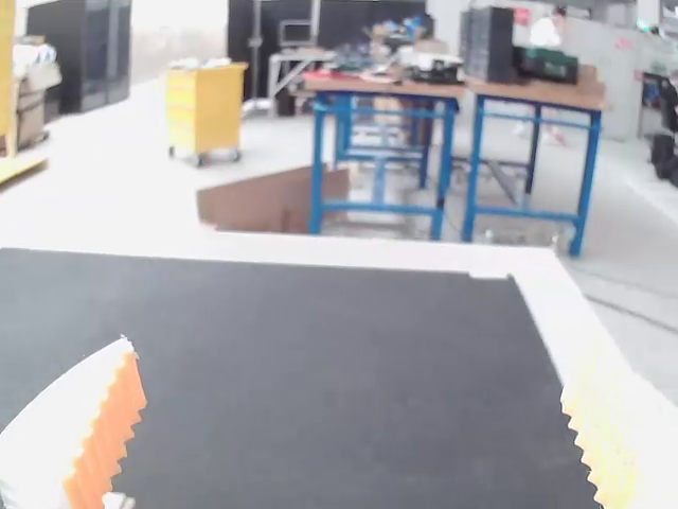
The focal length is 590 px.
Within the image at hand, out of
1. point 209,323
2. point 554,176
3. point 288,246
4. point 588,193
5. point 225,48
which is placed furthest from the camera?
point 225,48

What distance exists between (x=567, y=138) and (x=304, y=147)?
3.308 metres

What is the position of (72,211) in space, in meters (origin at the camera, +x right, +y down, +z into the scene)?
(-1.889, -0.384, 3.603)

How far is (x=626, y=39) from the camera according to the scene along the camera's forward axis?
20.870ft

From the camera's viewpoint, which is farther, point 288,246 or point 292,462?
point 288,246

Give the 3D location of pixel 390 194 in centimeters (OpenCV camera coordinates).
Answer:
(30.7, -51.5, 412.4)

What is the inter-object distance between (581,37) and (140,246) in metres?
6.997

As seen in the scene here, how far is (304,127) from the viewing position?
6407 mm

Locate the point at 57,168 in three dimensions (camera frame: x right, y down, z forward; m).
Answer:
(-2.700, -0.926, 4.761)

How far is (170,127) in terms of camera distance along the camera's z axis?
4.766 meters

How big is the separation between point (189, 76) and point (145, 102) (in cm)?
345.0

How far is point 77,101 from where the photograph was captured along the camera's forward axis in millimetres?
6351

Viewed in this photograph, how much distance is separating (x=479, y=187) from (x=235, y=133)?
6.781 ft

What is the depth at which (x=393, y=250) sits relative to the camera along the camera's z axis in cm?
108.0

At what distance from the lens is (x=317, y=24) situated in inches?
217.97

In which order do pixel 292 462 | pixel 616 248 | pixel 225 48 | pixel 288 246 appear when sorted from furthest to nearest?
1. pixel 225 48
2. pixel 616 248
3. pixel 288 246
4. pixel 292 462

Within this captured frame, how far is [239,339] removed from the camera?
0.745 meters

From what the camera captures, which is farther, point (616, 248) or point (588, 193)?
point (616, 248)

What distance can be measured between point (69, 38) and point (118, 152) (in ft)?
7.370

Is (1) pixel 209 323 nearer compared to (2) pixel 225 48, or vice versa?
(1) pixel 209 323

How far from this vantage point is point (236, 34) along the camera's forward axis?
6.430 metres

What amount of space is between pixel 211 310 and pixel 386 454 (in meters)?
0.380

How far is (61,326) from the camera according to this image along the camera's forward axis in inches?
29.12
